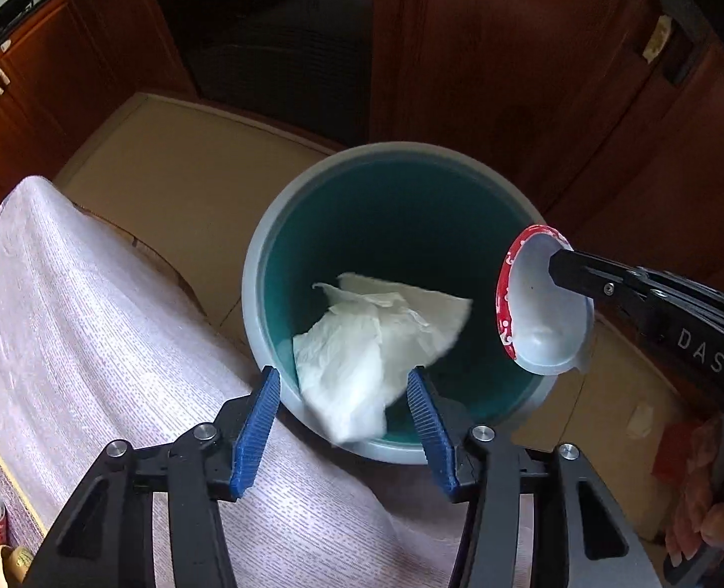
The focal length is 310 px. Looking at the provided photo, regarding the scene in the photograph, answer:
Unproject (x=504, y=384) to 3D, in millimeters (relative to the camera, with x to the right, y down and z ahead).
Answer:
(113, 70, 217)

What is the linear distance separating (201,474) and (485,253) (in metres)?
0.281

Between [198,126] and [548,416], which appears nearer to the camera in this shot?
[548,416]

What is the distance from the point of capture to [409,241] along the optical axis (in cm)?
32.7

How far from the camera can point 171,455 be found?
5.9 cm

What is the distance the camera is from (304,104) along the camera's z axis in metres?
0.566

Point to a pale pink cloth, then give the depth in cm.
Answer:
(100, 324), 12.0 cm

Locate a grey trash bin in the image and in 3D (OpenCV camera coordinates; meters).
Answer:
(270, 233), at (-0.061, -0.041, 0.199)

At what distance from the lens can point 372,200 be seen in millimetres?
265

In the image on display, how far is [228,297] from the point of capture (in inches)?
24.79

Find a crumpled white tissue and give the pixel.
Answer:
[376,334]

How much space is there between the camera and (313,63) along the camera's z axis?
44.6cm

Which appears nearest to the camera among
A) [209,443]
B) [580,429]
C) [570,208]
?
[209,443]

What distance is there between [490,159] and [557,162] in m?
0.117

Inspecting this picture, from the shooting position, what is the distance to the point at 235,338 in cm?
60.4

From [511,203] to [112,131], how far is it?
1.385 m

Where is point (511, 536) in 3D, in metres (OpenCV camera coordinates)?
(0.031, 0.048, 0.041)

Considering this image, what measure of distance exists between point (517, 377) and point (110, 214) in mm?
1061

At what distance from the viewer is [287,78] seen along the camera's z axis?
51.0cm

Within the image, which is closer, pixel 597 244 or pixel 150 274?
pixel 150 274
